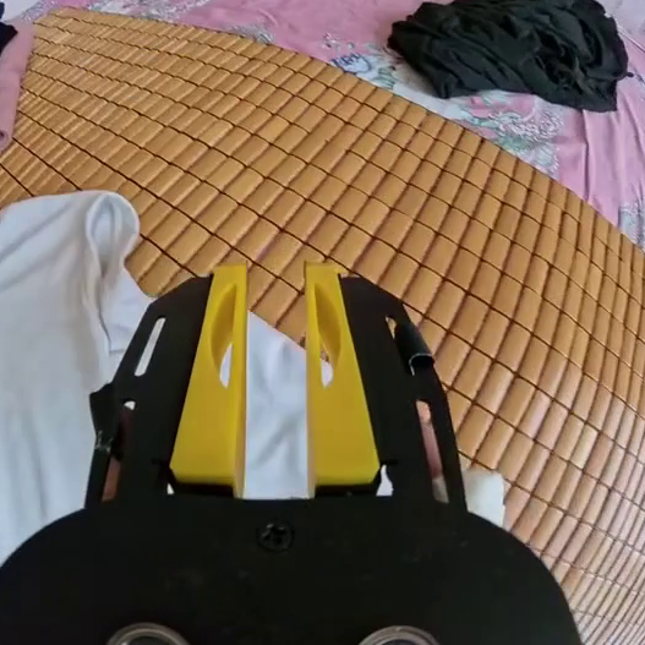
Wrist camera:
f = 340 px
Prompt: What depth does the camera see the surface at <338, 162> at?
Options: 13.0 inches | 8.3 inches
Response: 13.0 inches

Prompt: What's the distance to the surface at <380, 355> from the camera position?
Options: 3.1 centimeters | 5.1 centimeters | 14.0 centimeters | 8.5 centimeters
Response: 8.5 centimeters

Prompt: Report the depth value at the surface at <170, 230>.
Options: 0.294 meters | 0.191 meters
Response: 0.294 meters

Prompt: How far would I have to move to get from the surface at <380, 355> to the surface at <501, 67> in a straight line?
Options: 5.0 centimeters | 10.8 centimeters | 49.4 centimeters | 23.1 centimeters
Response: 49.4 centimeters

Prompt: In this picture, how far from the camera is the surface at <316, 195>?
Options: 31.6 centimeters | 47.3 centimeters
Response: 31.6 centimeters

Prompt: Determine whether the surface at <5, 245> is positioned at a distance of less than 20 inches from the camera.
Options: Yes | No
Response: Yes

